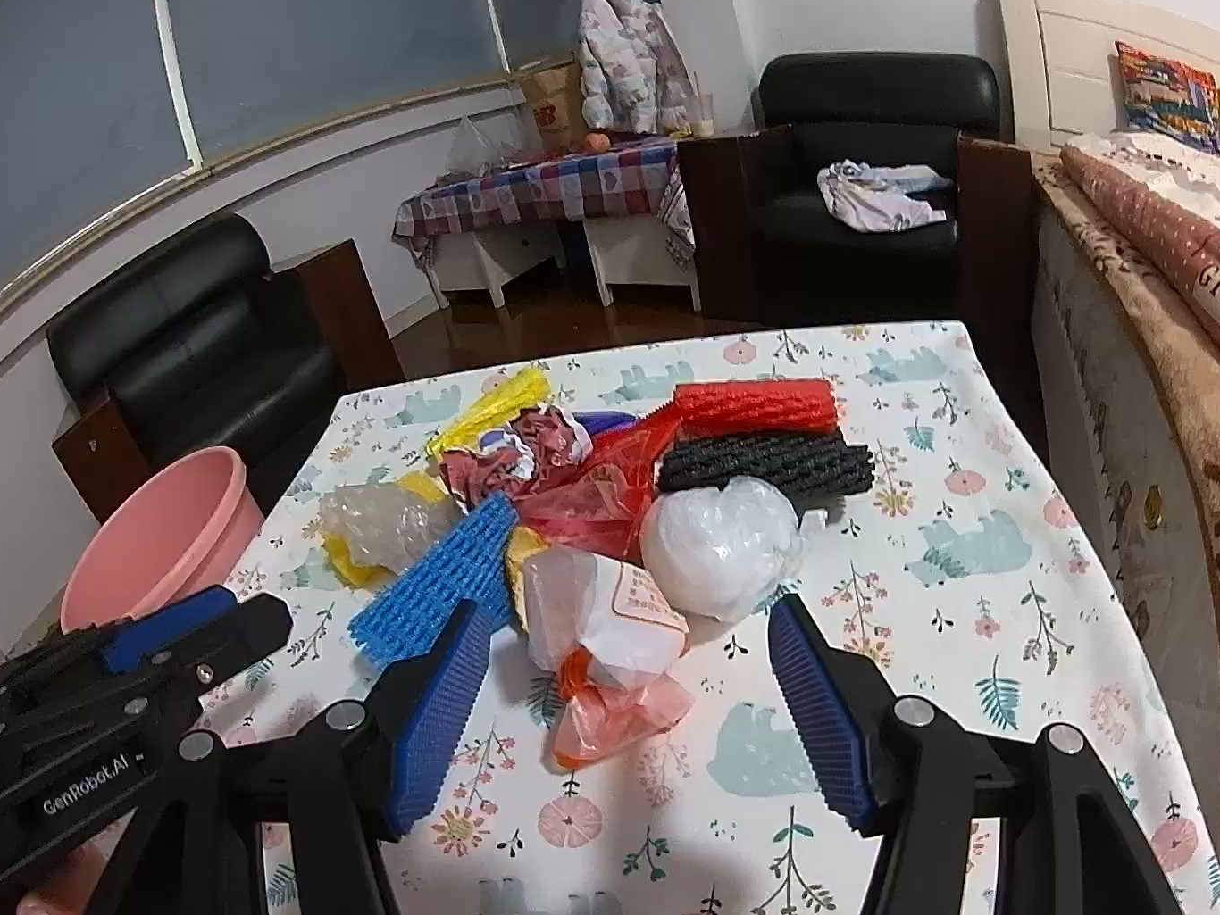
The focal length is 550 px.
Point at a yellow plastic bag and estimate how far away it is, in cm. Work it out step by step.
Pixel: (530, 388)
Opposite edges: (426, 445), (547, 378)
Size in the image = sqrt((547 - 426)^2 + (445 - 378)^2) = 138 px
Physical size: about 9.5 cm
Depth = focal length * physical size / size in the image = 550 * 9.5 / 138 = 37.9 cm
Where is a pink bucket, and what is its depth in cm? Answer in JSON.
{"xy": [182, 529], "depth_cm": 40.7}
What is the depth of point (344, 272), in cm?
118.0
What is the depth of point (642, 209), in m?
1.514
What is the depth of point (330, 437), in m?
0.412
